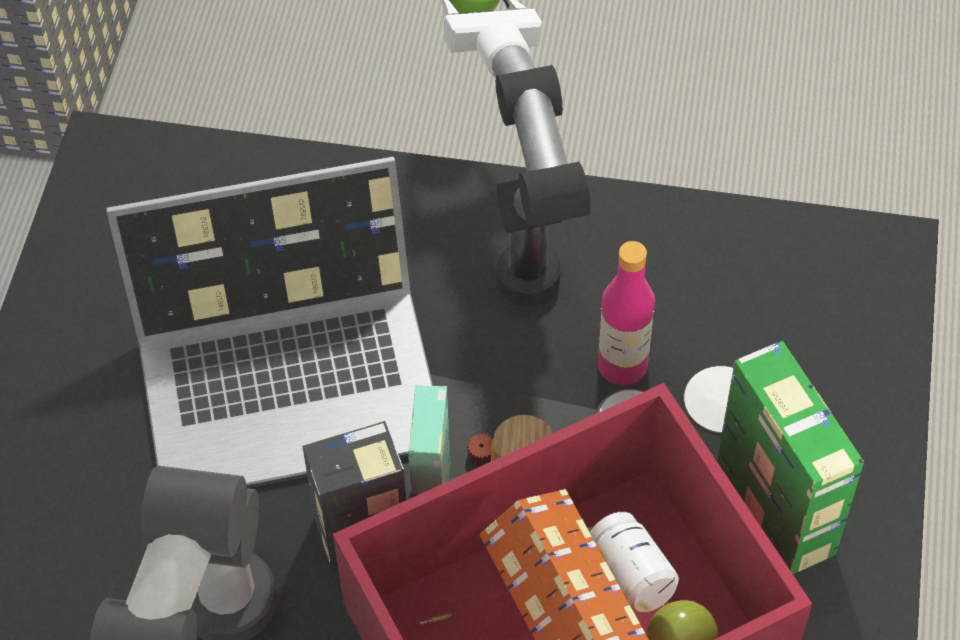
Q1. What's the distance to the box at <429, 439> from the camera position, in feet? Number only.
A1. 7.0

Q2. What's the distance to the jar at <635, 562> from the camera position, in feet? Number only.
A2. 6.8

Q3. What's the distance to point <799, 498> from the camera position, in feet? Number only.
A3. 7.0

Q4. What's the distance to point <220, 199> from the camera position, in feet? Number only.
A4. 7.5

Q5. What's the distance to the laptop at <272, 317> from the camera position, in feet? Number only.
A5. 8.0

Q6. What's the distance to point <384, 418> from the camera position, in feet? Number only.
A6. 7.7

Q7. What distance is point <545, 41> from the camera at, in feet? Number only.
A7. 12.3

